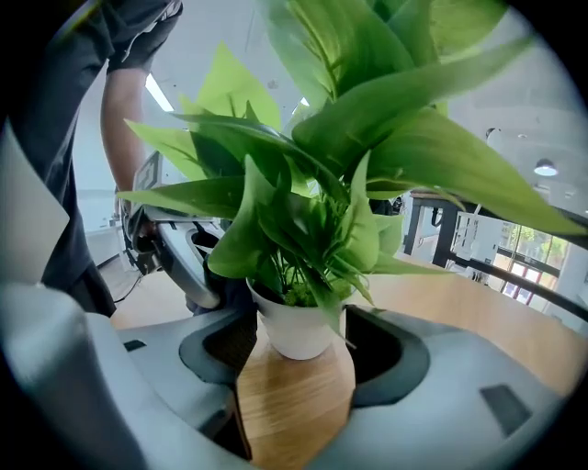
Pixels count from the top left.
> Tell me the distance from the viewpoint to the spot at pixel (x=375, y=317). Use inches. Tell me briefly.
Relative to the camera, the spot at pixel (x=375, y=317) sits at a depth of 2.4 inches.
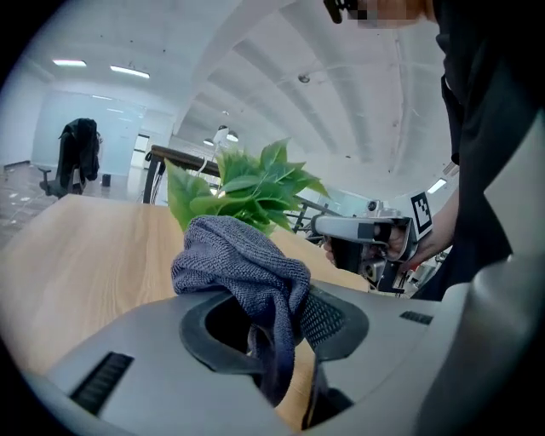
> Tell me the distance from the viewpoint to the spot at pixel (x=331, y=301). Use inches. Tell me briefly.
Relative to the camera, the spot at pixel (x=331, y=301) sits at a depth of 2.6 inches.
